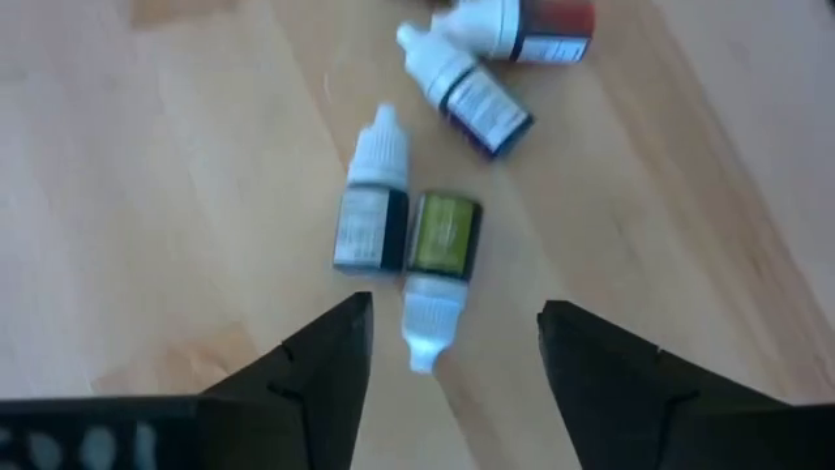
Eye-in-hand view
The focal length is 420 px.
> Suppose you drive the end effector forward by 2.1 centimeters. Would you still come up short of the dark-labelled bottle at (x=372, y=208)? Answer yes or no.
No.
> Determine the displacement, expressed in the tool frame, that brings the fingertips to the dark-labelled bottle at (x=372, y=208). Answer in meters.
Left by 0.023 meters / up by 0.025 meters / forward by 0.011 meters.
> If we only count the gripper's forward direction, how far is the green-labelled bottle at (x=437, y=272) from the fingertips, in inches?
0.3 inches.
